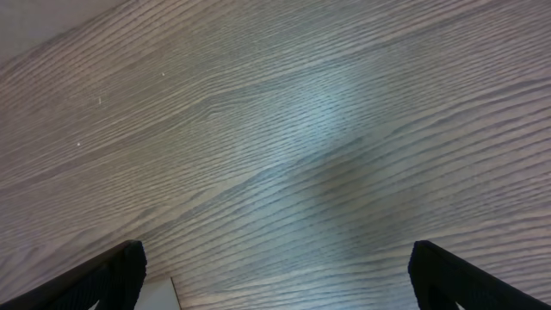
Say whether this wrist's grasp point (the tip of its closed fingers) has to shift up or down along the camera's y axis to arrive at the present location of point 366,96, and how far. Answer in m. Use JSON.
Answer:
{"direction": "up", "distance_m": 0.095}

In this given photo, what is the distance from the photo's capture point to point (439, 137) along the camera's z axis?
282mm

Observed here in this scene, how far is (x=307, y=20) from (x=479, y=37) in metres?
0.171

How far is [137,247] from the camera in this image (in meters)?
0.092

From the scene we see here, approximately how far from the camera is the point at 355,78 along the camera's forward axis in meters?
0.296

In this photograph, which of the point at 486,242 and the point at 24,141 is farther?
the point at 24,141

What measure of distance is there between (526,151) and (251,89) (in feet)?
0.928

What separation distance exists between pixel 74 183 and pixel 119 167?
0.072m

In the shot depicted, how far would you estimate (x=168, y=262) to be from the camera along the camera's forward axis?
342 millimetres

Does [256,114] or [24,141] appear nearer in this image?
[256,114]

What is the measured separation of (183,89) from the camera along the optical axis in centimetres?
33.3

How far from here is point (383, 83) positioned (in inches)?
11.45

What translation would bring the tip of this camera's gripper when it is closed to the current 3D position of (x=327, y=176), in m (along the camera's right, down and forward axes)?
(0.059, -0.011, 0.209)

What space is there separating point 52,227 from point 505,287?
0.472 meters

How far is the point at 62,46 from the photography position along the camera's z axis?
36.2 cm

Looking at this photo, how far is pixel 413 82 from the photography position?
285mm

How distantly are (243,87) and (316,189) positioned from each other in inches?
5.58

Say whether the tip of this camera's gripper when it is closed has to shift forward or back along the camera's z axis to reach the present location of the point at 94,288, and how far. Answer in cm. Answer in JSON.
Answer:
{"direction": "back", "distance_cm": 2.4}

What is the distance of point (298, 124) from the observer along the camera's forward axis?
0.308 m

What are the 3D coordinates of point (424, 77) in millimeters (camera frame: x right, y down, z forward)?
(155, -77, 283)

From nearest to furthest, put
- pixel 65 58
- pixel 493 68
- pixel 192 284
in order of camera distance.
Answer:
pixel 493 68, pixel 192 284, pixel 65 58

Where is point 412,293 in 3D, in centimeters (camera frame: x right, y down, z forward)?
(14.6, 14.6, 29.0)

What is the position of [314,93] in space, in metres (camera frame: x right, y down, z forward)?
(0.045, -0.066, 0.304)

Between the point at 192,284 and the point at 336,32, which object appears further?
the point at 192,284

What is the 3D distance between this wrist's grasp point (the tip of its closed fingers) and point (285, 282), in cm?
24.7

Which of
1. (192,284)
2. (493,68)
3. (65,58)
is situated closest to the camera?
(493,68)

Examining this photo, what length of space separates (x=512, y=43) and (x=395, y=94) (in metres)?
0.116
